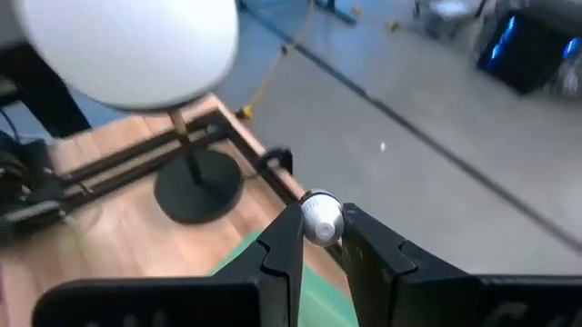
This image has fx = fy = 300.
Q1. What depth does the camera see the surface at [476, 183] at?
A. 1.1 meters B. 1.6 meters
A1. B

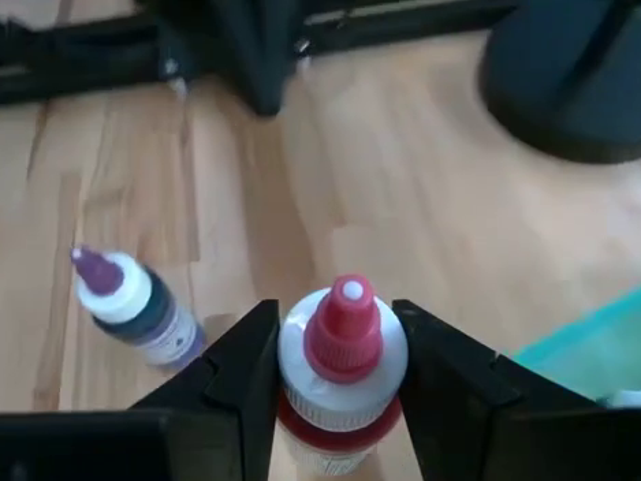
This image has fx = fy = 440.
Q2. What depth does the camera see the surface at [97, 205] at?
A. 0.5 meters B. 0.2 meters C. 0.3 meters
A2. C

